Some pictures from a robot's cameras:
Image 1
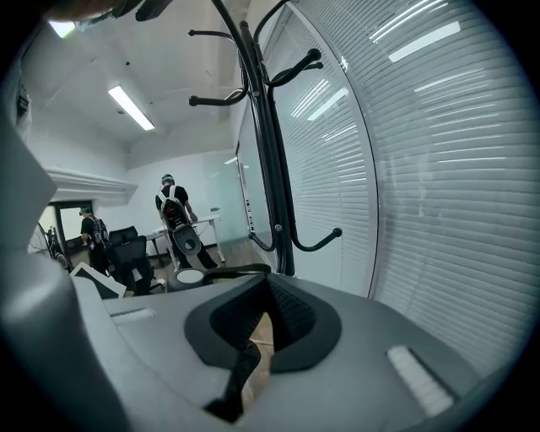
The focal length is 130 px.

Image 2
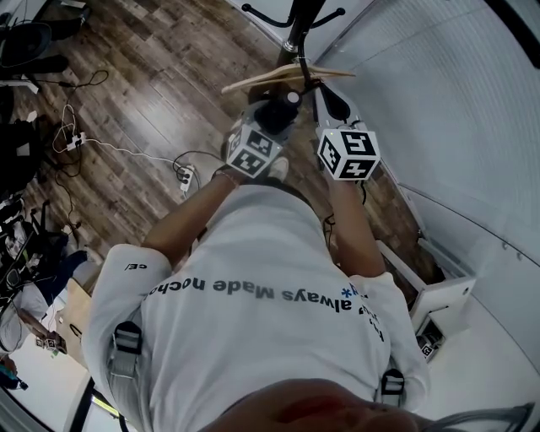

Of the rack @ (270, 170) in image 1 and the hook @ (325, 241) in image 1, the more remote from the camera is the hook.
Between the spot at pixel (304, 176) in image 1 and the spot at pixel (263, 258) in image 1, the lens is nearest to the spot at pixel (304, 176) in image 1.
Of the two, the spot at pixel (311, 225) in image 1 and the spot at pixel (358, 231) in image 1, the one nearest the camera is the spot at pixel (358, 231) in image 1.
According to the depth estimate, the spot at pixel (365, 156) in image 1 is 0.366 m from the camera.
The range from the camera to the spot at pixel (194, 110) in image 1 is 2.485 m.
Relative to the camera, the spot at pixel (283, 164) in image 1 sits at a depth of 0.236 m.
